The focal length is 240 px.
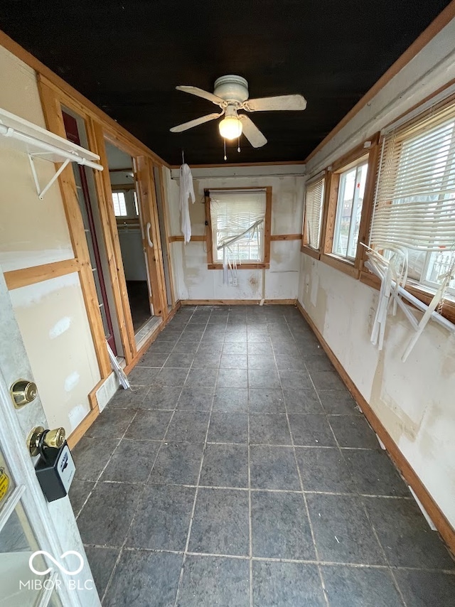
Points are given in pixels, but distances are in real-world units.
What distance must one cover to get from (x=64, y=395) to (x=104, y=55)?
2.10 m

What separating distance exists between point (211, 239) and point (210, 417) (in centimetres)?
311

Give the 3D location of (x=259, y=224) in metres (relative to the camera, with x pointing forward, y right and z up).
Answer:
(4.20, 0.56, 1.37)

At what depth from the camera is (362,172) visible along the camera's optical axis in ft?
7.34

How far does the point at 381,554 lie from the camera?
3.70 feet

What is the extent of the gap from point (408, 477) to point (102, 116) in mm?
3433

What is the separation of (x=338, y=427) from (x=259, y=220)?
3336 mm

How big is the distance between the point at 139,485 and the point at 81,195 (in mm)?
2168

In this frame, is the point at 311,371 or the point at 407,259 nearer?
the point at 407,259

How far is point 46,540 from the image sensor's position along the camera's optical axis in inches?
25.4

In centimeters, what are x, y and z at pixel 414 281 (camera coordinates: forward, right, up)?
(148, 114, 13)

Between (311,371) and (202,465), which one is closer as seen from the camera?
(202,465)

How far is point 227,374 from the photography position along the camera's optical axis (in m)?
2.48

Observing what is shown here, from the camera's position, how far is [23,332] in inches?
53.4

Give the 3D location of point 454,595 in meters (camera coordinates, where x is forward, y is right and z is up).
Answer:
(1.00, 0.93, -1.20)

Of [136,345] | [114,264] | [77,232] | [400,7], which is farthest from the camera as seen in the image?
[136,345]

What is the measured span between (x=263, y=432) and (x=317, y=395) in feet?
2.16

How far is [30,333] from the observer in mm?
1407

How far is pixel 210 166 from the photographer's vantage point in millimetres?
3990

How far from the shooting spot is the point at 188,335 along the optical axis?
338 cm

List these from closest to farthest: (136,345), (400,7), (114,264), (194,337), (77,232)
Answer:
(400,7)
(77,232)
(114,264)
(136,345)
(194,337)

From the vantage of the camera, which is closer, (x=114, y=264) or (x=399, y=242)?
(x=399, y=242)

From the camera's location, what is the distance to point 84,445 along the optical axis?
1727 millimetres
